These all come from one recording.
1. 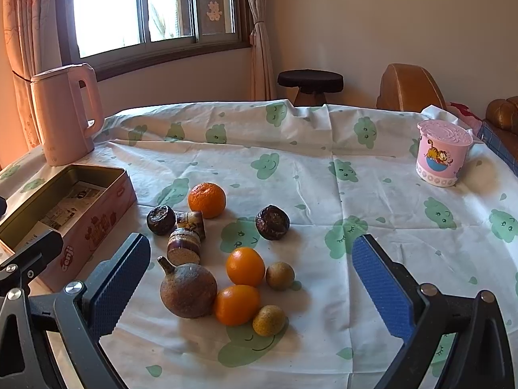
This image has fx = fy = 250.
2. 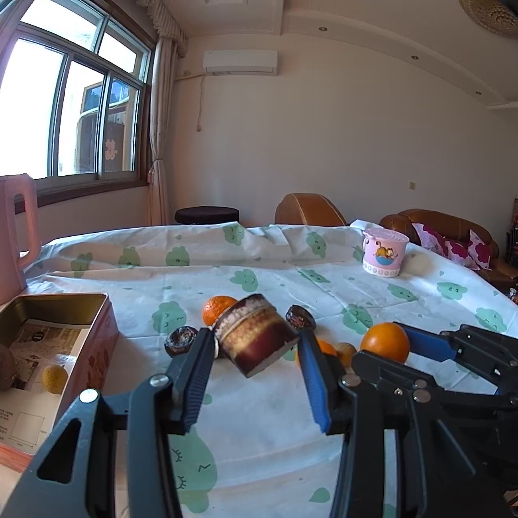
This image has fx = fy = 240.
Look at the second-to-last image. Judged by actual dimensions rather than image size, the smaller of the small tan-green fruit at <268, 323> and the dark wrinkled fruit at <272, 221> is the small tan-green fruit.
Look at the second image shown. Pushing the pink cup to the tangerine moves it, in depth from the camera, closer
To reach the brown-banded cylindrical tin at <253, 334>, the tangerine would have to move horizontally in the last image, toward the left.
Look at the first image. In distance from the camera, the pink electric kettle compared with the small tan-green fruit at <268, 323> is farther.
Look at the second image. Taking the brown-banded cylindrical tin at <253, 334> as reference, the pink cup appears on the right side in the photo.
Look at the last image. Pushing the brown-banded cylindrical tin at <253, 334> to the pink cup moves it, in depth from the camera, farther
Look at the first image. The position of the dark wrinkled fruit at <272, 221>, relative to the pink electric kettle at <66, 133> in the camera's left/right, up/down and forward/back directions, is 434 mm to the right, 130 mm down and 177 mm back.
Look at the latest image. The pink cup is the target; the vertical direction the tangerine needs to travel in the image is up.
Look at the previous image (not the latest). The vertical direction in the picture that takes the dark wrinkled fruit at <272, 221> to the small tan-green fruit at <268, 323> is down.
